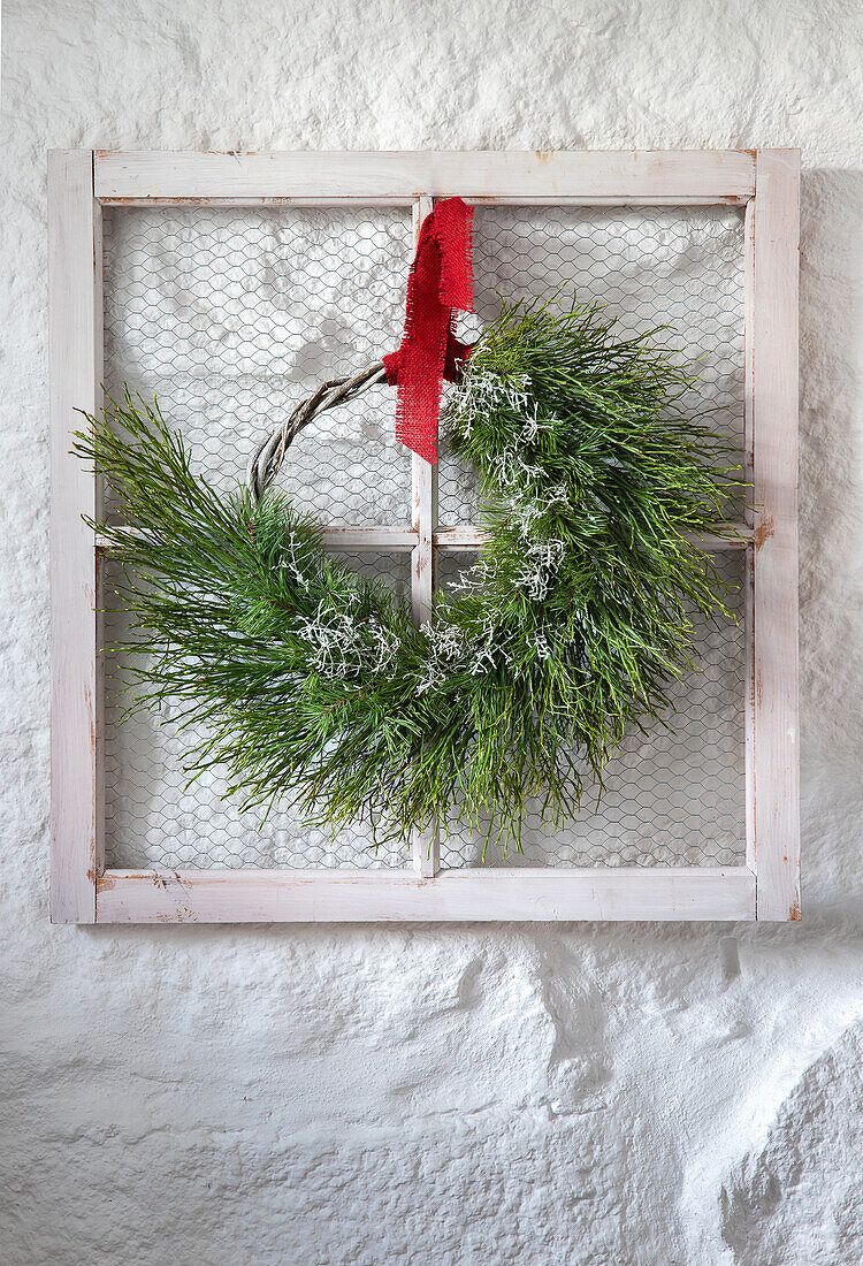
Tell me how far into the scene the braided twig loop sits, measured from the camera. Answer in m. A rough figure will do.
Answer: approximately 0.80 m
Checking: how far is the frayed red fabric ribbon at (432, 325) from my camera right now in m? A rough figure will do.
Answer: approximately 0.78 m
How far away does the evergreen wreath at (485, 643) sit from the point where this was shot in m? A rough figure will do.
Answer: approximately 0.78 m
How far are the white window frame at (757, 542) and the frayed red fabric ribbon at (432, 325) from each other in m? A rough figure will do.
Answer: approximately 0.32 m
